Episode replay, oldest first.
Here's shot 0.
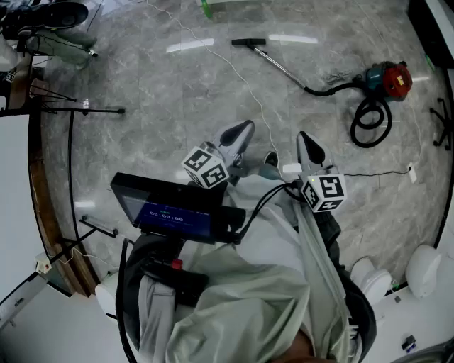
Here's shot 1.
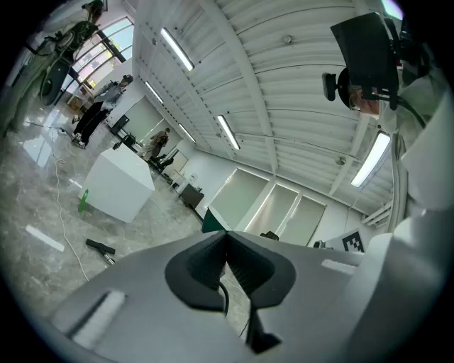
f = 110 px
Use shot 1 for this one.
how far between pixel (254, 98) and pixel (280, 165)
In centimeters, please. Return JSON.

{"result_cm": 206}

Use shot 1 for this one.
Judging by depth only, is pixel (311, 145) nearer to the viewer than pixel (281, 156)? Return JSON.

{"result": true}

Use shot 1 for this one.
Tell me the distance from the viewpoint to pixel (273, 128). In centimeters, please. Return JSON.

{"result_cm": 210}

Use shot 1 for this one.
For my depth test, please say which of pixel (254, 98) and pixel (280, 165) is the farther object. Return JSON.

{"result": "pixel (280, 165)"}

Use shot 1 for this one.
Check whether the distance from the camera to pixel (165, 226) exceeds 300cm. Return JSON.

{"result": false}

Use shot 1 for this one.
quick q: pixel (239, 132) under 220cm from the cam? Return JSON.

{"result": false}

